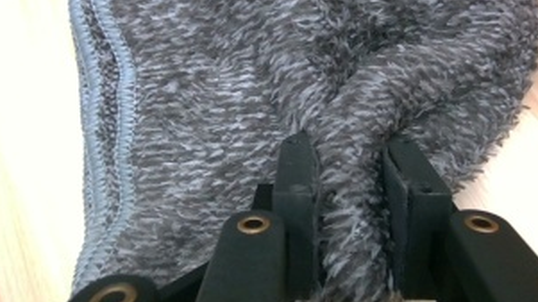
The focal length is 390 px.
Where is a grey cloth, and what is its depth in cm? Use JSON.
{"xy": [351, 33], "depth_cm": 11.0}
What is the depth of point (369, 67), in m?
0.105
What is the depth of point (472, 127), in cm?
10.0
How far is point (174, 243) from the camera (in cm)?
9.0
